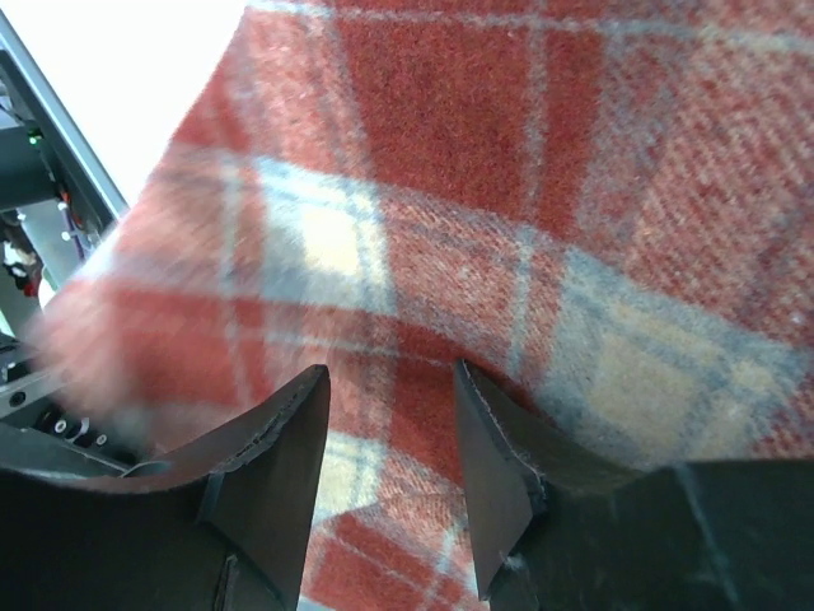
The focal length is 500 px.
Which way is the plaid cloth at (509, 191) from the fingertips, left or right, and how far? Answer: Right: 27 mm.
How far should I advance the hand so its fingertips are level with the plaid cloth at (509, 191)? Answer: 7 mm.
